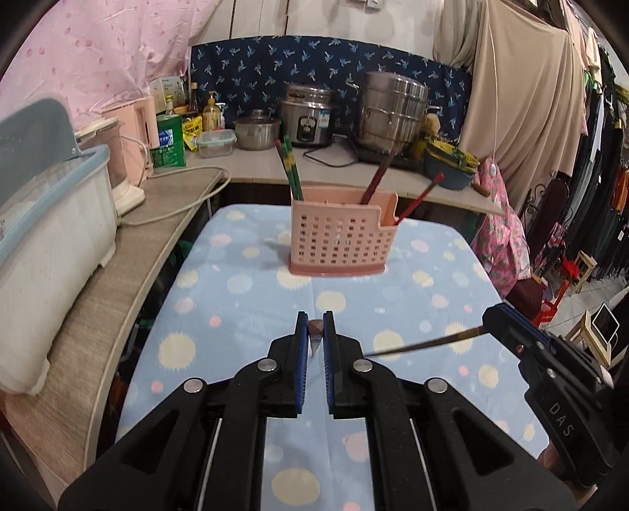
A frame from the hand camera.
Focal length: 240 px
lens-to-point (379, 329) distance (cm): 35.9
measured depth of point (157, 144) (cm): 50.4
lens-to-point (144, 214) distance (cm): 42.4
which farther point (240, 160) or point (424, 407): point (240, 160)
